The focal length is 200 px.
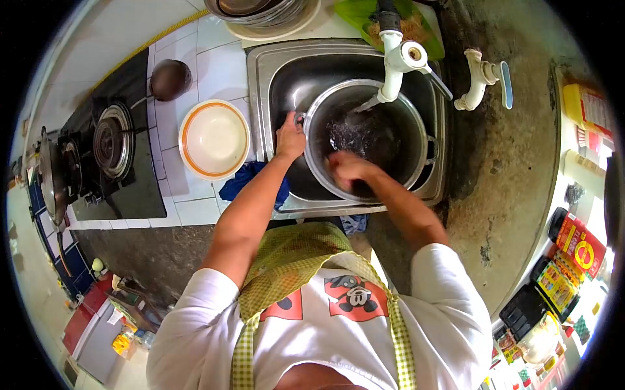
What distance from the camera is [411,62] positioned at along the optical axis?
0.136 metres

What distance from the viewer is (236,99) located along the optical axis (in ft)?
1.282

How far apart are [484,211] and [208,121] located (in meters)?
0.659

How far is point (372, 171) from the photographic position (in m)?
0.419

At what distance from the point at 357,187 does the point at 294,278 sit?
36.2 centimetres

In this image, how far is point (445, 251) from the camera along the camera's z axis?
0.825ft

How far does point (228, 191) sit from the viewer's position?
458 millimetres

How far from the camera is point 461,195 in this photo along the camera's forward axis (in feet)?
1.381

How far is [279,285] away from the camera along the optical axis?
0.744 feet

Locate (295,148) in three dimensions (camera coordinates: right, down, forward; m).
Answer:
(-0.040, -0.116, 0.416)

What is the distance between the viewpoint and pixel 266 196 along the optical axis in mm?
353

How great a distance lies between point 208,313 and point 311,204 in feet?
1.169

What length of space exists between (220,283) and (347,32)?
0.528 metres

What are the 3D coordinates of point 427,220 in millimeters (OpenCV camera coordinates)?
(202, 32, 318)

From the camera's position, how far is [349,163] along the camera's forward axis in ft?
1.469

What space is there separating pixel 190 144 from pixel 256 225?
0.281 m

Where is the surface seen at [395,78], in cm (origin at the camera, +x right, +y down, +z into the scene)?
(9.5, -14.5, 18.7)

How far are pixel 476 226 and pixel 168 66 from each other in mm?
806
